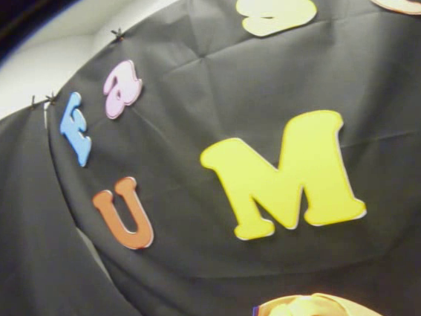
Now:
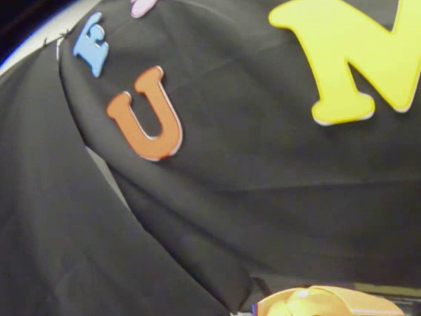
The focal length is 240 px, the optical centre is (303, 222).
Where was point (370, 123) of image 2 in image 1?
[273, 237]
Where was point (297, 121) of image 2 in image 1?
[227, 235]
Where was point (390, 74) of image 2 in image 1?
[279, 204]
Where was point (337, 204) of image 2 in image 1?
[263, 288]
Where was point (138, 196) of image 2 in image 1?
[119, 273]
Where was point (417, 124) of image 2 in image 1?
[306, 234]
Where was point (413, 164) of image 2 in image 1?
[310, 261]
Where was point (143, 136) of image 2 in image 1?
[123, 229]
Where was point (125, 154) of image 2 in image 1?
[109, 239]
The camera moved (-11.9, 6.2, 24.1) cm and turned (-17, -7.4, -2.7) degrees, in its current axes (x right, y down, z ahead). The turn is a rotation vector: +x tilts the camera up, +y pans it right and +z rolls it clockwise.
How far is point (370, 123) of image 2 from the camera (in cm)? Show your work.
In image 1: (273, 237)
Lens distortion: too large to triangulate
Depth ≈ 40.1 cm
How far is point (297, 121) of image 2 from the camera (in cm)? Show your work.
In image 1: (227, 235)
Lens distortion: too large to triangulate
Depth ≈ 43.6 cm
